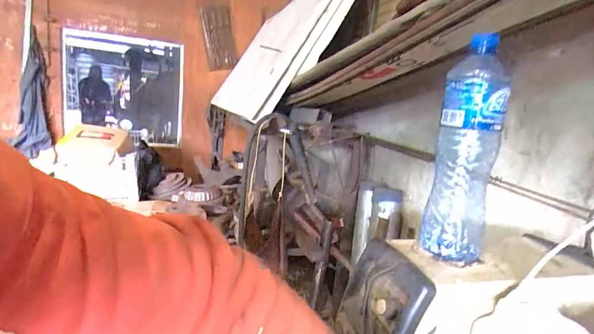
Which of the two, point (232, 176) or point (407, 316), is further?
point (232, 176)

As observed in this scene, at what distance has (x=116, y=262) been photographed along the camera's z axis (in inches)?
7.86

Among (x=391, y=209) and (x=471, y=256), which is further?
(x=391, y=209)

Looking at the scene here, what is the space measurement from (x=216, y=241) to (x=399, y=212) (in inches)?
34.17

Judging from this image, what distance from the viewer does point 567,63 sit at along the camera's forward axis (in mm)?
559

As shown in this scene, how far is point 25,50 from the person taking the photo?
62.68 inches

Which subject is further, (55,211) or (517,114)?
(517,114)

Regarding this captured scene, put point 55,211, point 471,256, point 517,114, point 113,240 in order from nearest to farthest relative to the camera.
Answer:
point 55,211, point 113,240, point 471,256, point 517,114

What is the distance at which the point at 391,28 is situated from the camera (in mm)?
606

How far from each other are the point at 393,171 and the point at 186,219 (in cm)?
97.0

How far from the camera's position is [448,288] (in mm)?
399

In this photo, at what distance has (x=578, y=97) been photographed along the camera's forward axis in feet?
1.907

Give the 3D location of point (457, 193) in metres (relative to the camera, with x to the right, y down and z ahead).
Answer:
(0.213, 0.035, 0.476)

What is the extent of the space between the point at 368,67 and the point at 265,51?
57.4 centimetres

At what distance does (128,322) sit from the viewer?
202 mm

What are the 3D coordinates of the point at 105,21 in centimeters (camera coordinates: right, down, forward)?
(-85.2, -64.9, 160.2)

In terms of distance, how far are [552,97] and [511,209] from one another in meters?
0.219

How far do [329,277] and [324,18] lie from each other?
808 mm

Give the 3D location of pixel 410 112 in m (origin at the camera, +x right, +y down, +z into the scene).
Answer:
(0.320, -0.154, 1.018)

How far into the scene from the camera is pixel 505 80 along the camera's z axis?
0.418 meters

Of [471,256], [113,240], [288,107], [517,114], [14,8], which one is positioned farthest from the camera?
[14,8]

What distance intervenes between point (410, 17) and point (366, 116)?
1.983 ft

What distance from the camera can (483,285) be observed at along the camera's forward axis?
408 millimetres
